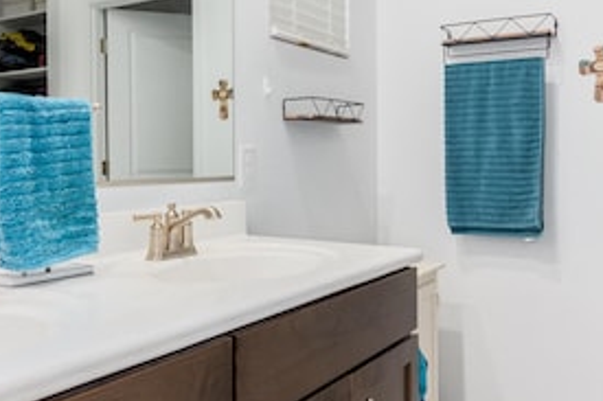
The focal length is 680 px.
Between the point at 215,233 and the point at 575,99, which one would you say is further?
the point at 575,99

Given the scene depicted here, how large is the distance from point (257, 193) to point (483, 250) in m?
1.02

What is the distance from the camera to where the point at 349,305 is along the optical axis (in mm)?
1280

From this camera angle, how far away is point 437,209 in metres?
2.67

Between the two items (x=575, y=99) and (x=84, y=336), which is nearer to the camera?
(x=84, y=336)

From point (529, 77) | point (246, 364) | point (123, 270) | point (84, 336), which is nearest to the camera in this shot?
point (84, 336)

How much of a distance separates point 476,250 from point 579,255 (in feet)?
1.15

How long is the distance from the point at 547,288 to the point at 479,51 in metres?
0.88

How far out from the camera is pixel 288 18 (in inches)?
82.6

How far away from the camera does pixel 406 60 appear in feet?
8.78

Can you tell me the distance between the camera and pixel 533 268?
2517mm

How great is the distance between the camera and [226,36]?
6.07ft

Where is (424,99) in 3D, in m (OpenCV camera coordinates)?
(0.47, -0.40, 2.66)

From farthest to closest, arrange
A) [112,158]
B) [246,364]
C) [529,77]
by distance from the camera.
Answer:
1. [529,77]
2. [112,158]
3. [246,364]

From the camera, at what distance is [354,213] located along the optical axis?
2.57m

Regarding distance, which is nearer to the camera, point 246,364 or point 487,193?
point 246,364

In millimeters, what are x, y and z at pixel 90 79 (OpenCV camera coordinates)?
(-475, -272, 1476)

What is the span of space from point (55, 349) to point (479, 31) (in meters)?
2.14

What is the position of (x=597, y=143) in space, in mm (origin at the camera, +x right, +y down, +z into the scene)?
(990, -199, 2371)

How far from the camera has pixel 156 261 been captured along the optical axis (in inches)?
56.7

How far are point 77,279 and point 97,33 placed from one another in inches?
23.5

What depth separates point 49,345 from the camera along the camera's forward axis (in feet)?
2.49

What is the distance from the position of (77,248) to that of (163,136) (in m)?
0.54
